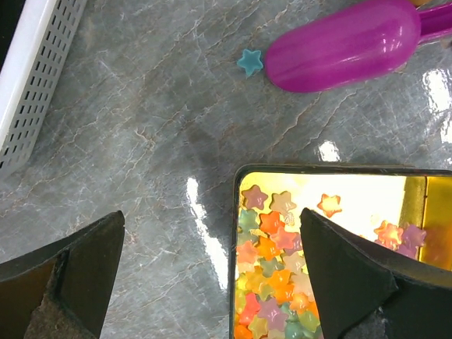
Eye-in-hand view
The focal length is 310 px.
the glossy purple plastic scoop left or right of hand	Right.
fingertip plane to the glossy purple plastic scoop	14 centimetres.
